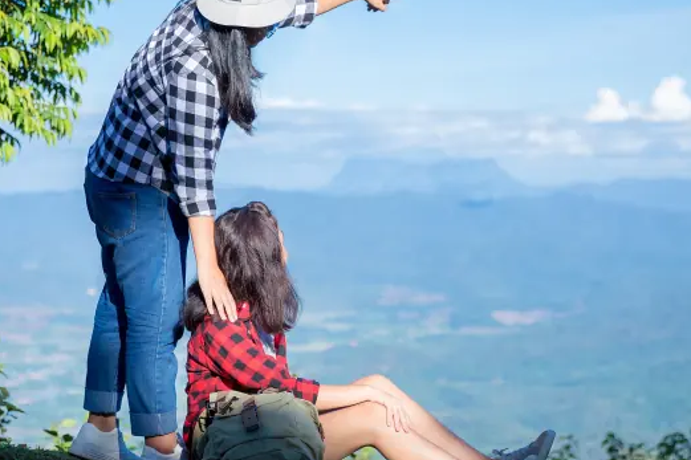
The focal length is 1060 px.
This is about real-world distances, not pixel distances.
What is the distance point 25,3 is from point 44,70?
1.79ft

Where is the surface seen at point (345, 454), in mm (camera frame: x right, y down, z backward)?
(-1, 844, -4032)

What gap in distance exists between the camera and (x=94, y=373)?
4.21 metres

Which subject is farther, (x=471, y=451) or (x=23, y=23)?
(x=23, y=23)

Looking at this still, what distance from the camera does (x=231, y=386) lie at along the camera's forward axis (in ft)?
12.9

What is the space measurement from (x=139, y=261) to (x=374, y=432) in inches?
42.0

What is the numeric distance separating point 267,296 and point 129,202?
0.61 metres

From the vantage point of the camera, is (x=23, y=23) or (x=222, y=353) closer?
(x=222, y=353)

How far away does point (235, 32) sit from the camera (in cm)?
368

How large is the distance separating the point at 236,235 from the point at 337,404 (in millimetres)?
756

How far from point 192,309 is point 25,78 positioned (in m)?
5.02

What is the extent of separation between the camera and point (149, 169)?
3810 millimetres

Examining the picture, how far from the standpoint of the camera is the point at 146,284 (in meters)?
3.86

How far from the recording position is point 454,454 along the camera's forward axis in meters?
4.09

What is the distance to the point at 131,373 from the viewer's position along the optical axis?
398 cm

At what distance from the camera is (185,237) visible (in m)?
4.00

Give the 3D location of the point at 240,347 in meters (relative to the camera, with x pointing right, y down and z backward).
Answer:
(-0.38, 0.42, -3.82)

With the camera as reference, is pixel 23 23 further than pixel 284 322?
Yes

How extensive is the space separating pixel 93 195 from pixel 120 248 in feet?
0.76

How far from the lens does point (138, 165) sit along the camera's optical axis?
150 inches

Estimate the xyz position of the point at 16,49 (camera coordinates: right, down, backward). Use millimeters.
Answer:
(-2491, -1364, -7906)
